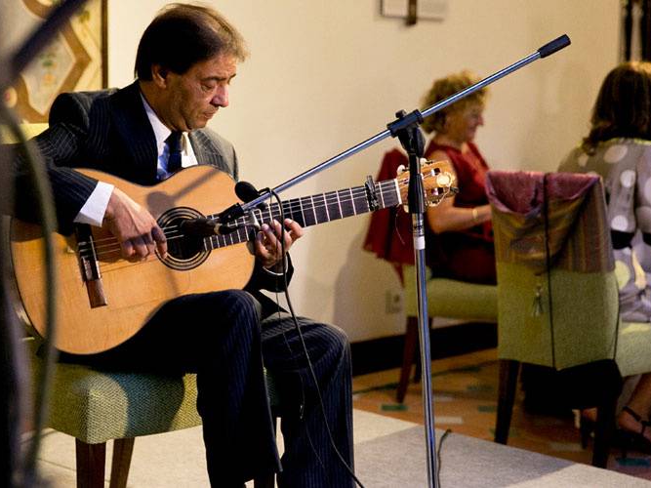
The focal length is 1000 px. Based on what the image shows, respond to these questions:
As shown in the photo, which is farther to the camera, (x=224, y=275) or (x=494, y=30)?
(x=494, y=30)

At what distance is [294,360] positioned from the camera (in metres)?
2.24

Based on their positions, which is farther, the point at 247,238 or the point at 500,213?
the point at 500,213

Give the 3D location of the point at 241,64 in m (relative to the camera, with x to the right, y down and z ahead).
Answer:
(-0.32, -0.69, 3.84)

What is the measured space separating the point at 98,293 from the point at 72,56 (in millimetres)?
1509

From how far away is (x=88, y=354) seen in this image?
6.87 ft

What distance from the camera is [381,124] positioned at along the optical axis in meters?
4.49

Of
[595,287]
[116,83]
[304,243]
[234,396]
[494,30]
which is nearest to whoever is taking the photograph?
[234,396]

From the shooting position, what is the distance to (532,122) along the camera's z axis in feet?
17.5

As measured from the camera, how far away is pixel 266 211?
2.23 metres

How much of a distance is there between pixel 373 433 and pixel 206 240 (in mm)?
1356

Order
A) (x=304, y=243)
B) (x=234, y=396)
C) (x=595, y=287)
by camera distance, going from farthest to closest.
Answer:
(x=304, y=243)
(x=595, y=287)
(x=234, y=396)

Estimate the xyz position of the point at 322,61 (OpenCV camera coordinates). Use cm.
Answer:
(-1, -77, 421)

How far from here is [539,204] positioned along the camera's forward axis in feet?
9.80

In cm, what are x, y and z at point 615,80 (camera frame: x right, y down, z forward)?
(96, -54, 331)

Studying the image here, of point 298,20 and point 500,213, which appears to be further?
point 298,20

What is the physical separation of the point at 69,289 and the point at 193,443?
123 cm

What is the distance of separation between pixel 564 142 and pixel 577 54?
500 millimetres

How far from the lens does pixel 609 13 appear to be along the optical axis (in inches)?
229

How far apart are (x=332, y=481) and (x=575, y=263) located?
1.16m

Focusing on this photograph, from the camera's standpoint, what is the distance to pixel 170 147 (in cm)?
238

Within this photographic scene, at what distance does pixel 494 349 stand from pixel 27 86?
2.89m

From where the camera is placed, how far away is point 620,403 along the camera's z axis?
3456 mm
